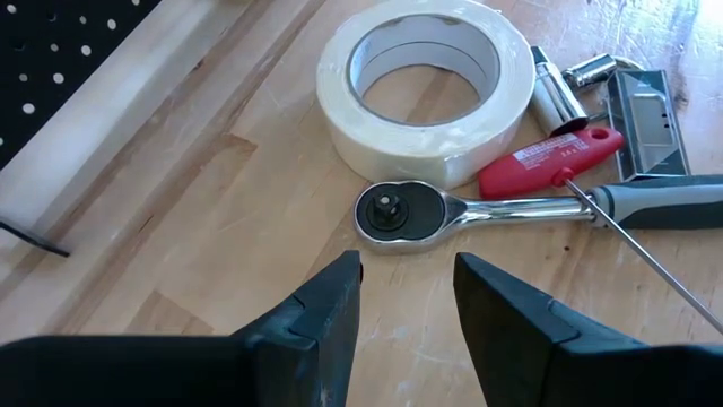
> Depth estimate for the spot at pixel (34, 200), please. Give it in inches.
9.1
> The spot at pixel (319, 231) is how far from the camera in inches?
7.9
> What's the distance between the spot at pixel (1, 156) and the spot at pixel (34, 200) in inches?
1.2
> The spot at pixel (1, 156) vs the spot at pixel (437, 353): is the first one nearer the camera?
no
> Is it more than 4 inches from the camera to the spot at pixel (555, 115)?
yes
